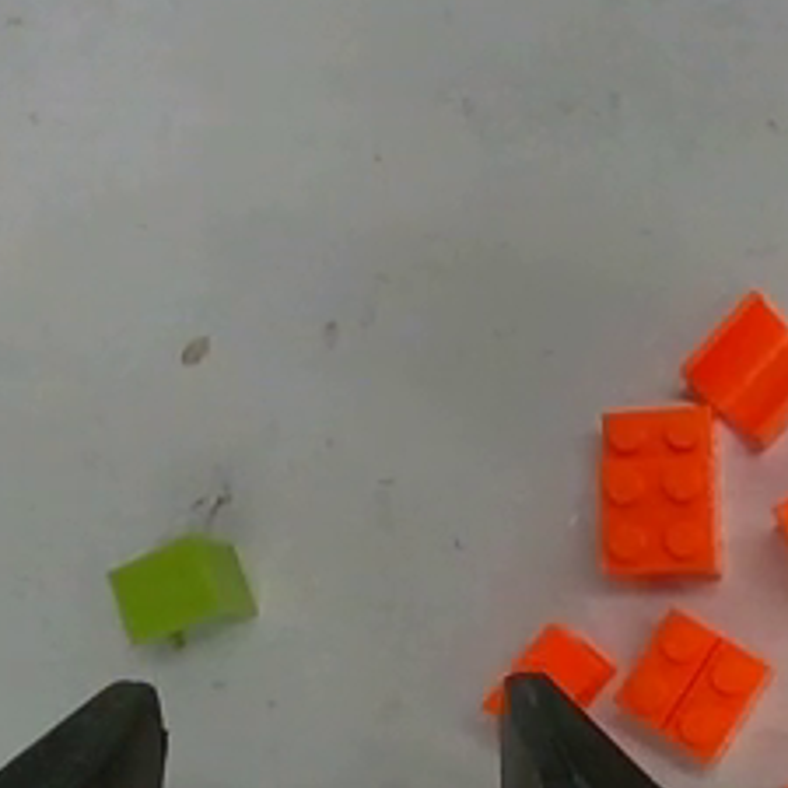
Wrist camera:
**To have a horizontal scan of the image reach the lime green brick @ (187, 586) before the small orange lego @ (758, 369), should it begin at the right or left edge? Answer in JSON.**
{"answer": "left"}

**Suppose two copies of the lime green brick @ (187, 586) slid sideways at the same speed in opposite directions. Which way, right or left, is the one that exits the photo last going? Answer in JSON.**
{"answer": "right"}

**Viewing this photo on a small screen that starts at the top and scrolls down, which of the small orange lego @ (758, 369) or the lime green brick @ (187, 586) comes into view last? Answer in JSON.**
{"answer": "the lime green brick"}

